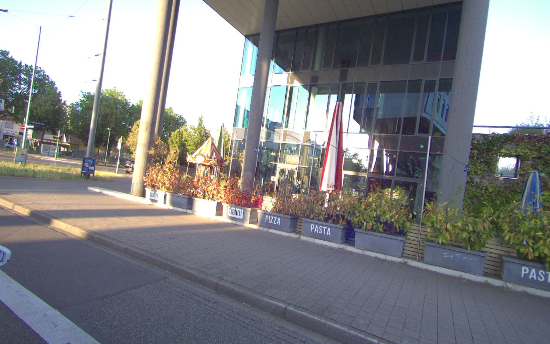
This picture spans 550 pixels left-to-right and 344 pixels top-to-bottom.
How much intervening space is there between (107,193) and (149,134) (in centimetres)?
279

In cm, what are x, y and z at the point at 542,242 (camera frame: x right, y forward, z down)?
(438, 466, 100)

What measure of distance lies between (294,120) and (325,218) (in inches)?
432

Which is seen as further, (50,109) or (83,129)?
(83,129)

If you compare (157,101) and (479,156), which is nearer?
(157,101)

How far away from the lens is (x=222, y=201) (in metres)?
8.74

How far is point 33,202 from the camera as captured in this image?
756 centimetres

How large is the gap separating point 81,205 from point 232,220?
4.31 meters

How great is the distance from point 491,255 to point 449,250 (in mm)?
903

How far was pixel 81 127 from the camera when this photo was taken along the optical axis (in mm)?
55355

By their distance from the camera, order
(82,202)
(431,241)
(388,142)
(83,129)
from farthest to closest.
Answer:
(83,129), (388,142), (82,202), (431,241)

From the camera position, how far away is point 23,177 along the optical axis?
1392 centimetres

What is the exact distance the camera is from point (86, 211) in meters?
7.36

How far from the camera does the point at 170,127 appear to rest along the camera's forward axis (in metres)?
71.9

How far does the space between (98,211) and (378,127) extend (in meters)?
13.0

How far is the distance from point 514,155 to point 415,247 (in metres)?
14.2

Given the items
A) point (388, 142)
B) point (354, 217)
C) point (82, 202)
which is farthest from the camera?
point (388, 142)

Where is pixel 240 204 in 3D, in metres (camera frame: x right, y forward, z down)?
(-1.05, 8.31, 0.70)

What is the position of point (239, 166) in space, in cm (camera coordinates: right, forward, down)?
(-174, 1328, -61)

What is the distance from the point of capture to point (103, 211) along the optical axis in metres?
7.47

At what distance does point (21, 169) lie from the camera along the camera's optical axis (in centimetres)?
1644

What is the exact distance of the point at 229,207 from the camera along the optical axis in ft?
26.6

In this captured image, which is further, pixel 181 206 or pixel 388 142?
pixel 388 142
